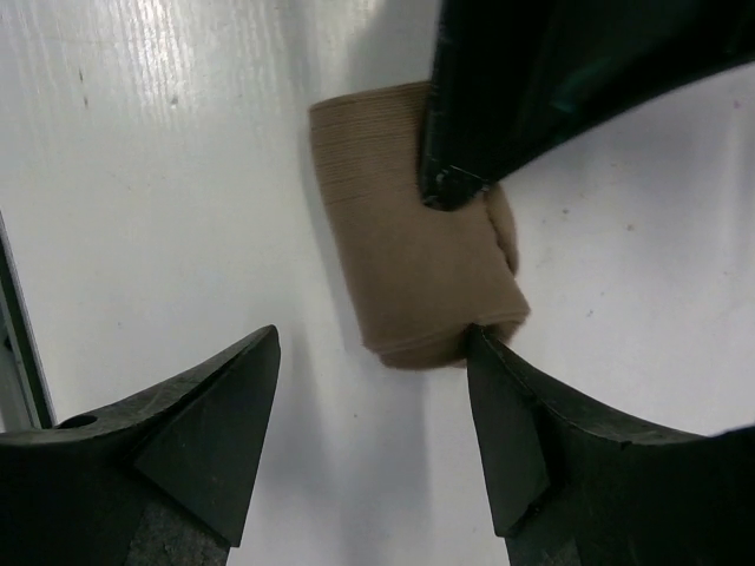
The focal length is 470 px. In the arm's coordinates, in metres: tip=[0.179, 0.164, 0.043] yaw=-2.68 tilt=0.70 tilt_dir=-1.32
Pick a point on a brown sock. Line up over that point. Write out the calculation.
Brown sock: pixel (428, 271)
Going straight down, the gripper lands at: (370, 338)
Gap right in the picture: about 0.017 m
Gap up in the picture: about 0.022 m
Picture right, in the arm's axes = (cos(yaw), sin(yaw)) = (cos(-2.68), sin(-2.68)) = (-0.895, -0.445)
Picture up, in the arm's axes = (-sin(yaw), cos(yaw)) = (0.445, -0.895)
Move = gap right * picture right + gap up * picture up = 0.017 * (-0.895, -0.445) + 0.022 * (0.445, -0.895) = (-0.005, -0.027) m
Goal = tip + move = (0.179, 0.164) + (-0.005, -0.027) = (0.174, 0.137) m
Length of the move = sqrt((-0.005)^2 + (-0.027)^2) = 0.027 m
Lined up already (within 0.02 m)? 0.027 >= 0.02, so no
